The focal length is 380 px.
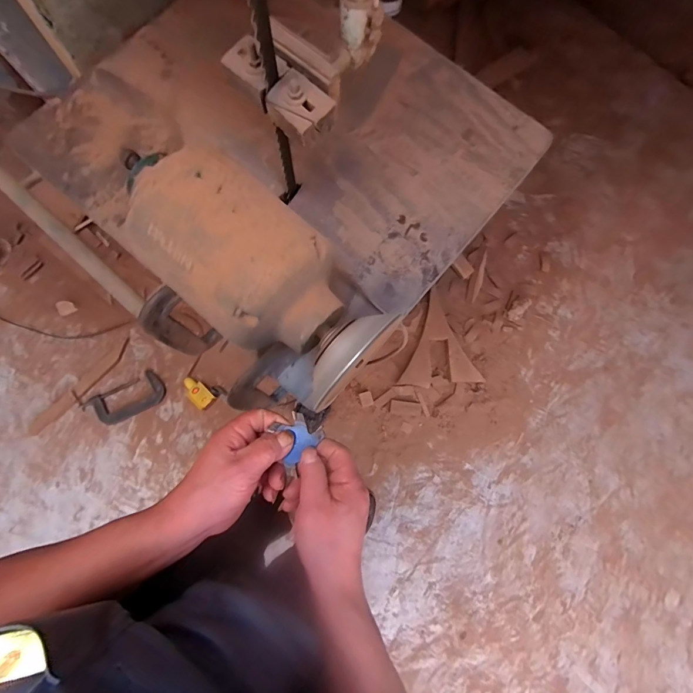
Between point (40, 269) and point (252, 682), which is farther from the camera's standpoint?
point (40, 269)

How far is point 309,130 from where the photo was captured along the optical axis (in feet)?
1.253

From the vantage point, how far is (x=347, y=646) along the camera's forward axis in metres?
0.308

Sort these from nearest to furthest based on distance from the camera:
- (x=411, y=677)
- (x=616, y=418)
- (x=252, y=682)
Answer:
(x=252, y=682), (x=411, y=677), (x=616, y=418)

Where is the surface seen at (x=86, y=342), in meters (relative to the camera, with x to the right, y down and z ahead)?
(-0.907, -0.015, 1.335)

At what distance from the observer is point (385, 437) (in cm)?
131.4

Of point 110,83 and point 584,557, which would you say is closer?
point 110,83

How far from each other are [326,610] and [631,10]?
99.69 inches

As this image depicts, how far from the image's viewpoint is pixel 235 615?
34.1 centimetres

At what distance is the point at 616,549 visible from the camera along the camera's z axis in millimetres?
1260

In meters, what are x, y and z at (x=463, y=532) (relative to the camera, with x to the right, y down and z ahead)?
(0.384, 0.609, 1.255)

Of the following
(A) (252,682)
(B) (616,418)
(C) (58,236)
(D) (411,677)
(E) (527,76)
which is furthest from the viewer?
(E) (527,76)

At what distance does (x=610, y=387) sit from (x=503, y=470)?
0.496m

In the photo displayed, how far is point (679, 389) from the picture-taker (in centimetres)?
136.1

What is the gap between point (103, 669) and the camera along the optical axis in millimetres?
224

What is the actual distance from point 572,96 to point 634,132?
29.2 centimetres

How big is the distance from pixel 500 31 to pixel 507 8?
0.357 feet

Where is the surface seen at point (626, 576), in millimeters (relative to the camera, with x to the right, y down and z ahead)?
(908, 746, 1244)

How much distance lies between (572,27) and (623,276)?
1.146m

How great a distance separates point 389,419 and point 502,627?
721 millimetres

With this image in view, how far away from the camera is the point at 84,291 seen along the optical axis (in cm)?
137.1

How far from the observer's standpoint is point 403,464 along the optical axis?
1.304 meters

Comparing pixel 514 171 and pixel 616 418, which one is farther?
pixel 616 418
